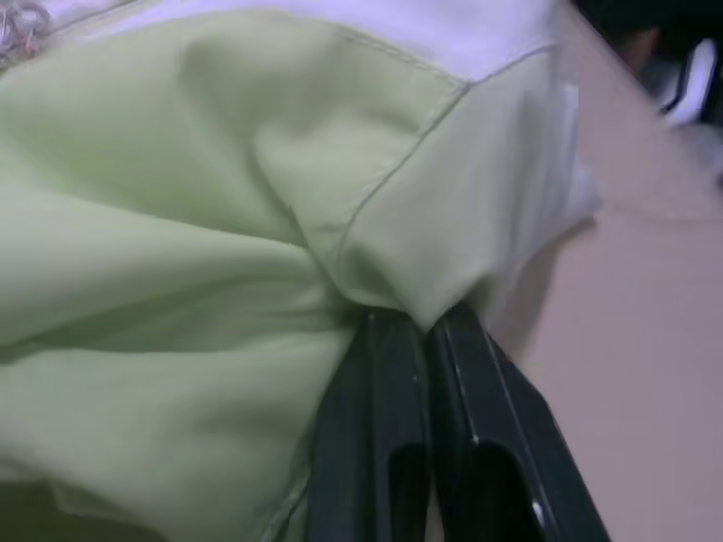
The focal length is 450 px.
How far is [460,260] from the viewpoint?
3.06 inches

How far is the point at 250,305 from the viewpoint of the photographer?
8.0 cm

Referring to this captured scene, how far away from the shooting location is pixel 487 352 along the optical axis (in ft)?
0.225

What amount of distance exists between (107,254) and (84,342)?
1.5 centimetres

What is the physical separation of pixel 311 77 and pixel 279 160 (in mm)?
18

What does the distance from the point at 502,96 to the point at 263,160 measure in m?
0.052

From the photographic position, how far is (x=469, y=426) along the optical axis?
0.200 ft

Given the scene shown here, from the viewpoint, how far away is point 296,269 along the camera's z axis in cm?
8.2

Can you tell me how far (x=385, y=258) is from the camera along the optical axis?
75mm

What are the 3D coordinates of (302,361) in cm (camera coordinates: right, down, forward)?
(-1.0, 1.5, 7.7)

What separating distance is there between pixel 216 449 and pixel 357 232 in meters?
0.040

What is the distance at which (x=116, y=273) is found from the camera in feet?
0.230

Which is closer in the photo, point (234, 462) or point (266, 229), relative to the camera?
point (234, 462)

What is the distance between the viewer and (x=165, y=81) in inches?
3.25

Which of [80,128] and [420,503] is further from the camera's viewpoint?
[80,128]

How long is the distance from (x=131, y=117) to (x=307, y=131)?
0.108ft

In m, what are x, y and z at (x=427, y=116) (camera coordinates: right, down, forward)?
(0.013, -0.030, 0.086)

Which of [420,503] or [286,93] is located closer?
[420,503]

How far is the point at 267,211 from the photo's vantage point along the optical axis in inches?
3.35

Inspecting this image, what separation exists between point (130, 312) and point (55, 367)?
0.013 m

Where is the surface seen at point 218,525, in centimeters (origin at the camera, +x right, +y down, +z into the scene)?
(-2.0, 3.5, 6.1)
